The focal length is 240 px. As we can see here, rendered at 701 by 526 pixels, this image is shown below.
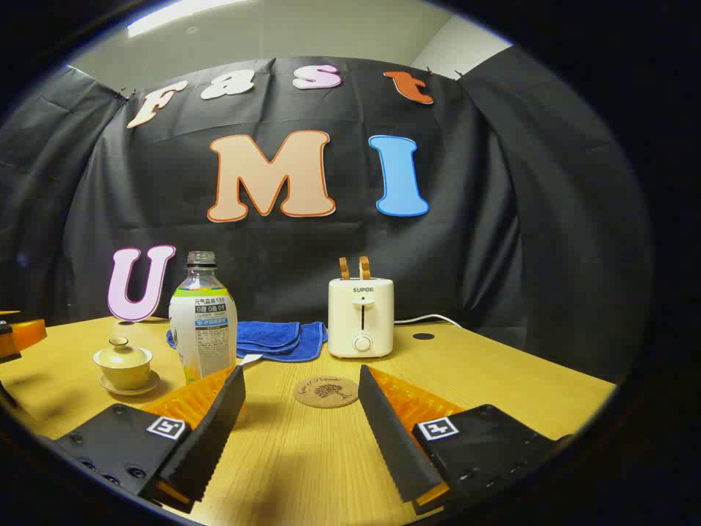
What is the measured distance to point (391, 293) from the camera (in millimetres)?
452

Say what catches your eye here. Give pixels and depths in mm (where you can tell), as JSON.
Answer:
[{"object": "cream toaster", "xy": [361, 315], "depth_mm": 440}, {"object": "pale lidded teacup", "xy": [123, 363], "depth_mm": 166}, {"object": "round cork coaster", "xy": [326, 391], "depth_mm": 298}, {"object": "capped water bottle", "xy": [203, 321]}, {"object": "folded blue towel", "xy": [276, 337], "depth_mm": 485}]

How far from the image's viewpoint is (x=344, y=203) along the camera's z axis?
68.5 centimetres

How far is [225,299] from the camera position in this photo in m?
0.186

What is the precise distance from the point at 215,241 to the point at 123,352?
0.527 meters

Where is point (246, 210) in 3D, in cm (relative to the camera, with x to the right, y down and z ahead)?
(-30.0, -18.0, 62.1)

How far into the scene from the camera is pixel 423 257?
716mm

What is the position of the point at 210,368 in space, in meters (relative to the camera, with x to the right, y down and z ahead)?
(-0.122, 0.110, 0.164)

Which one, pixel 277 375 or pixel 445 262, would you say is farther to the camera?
pixel 445 262

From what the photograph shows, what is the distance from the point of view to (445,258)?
720 millimetres

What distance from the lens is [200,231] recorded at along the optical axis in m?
0.634

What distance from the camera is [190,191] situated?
61.2 cm

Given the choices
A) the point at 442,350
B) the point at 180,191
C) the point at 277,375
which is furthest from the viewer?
the point at 180,191

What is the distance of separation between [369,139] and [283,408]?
822mm

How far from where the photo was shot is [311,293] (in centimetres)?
69.4

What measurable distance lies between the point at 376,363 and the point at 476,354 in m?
0.225

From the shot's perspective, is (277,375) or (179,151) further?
(179,151)

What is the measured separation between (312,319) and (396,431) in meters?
0.652
